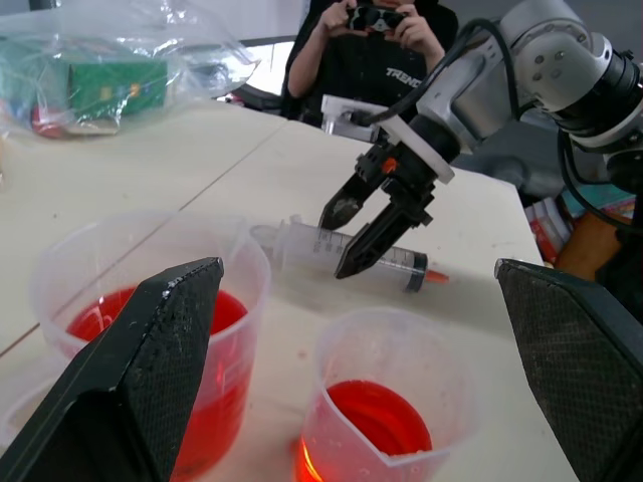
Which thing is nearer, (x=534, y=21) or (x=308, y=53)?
(x=534, y=21)

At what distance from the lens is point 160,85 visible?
1.803 ft

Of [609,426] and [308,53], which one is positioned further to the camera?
[308,53]

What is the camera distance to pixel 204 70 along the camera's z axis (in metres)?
0.621

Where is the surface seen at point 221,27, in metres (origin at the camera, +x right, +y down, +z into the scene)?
(-0.159, -0.342, 0.618)

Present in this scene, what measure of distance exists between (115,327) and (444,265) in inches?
14.30

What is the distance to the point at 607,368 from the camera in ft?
0.208

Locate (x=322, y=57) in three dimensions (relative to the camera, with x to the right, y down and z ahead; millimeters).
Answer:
(0, -484, 1023)

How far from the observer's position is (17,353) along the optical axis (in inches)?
8.88

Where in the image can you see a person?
[372, 51]

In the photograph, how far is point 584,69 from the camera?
0.830 ft

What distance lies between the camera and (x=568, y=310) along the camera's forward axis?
74 mm

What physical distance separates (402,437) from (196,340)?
0.525ft

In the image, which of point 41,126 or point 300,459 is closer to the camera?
point 300,459

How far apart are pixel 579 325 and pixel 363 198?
269mm

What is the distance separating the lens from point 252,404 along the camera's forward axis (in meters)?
0.232

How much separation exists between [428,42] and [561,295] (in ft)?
3.110

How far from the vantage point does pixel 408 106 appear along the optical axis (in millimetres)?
283
